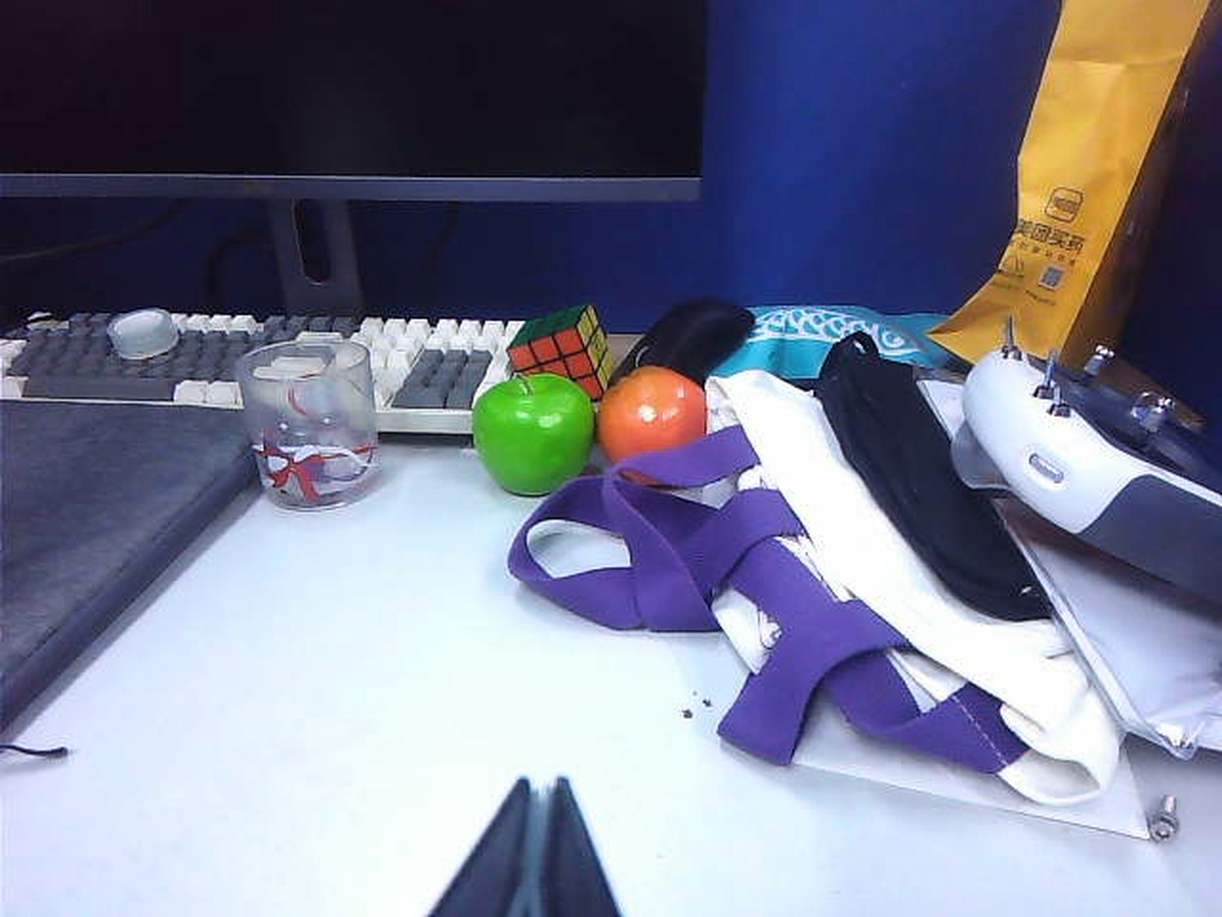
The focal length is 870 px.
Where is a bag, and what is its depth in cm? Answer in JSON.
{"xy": [1110, 104], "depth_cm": 54.3}
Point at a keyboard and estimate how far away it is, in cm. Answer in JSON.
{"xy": [440, 363], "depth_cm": 65.4}
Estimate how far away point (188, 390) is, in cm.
62.8
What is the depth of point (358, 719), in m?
0.381
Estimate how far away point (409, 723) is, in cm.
37.9
